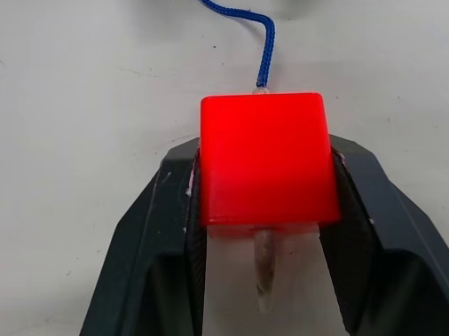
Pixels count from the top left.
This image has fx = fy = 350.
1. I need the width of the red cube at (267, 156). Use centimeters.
2.8 cm, roughly.
